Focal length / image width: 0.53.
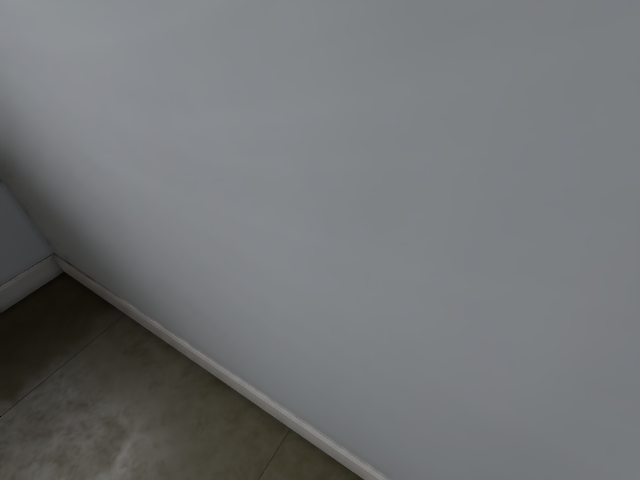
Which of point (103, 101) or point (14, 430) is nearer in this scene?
point (103, 101)

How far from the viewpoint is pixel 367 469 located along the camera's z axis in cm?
94.8

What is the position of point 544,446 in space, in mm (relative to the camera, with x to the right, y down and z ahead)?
(319, 293, 499)

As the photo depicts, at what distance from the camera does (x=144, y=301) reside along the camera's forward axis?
3.891 feet

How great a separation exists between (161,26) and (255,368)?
32.79 inches

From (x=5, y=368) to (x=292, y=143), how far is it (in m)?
1.455

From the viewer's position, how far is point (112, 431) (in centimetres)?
108.9

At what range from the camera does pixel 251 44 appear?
362 mm

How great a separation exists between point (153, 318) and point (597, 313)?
4.199 feet

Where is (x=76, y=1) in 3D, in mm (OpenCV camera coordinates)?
(-324, -317, 467)

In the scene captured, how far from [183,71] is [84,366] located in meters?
1.226

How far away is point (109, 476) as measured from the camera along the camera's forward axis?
100.4 cm

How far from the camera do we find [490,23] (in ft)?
0.813

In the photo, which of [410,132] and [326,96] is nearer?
[410,132]

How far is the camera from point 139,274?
1.036 metres

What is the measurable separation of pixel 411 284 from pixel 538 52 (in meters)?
0.279

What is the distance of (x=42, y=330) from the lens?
1337 mm

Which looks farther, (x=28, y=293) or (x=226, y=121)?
(x=28, y=293)

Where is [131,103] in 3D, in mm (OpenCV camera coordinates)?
(-289, -209, 539)

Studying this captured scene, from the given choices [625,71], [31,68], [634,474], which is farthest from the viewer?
[31,68]

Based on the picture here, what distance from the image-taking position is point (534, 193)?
30.0cm

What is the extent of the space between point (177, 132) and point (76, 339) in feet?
3.879

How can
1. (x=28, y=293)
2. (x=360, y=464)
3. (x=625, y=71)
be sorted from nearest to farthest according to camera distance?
(x=625, y=71) < (x=360, y=464) < (x=28, y=293)
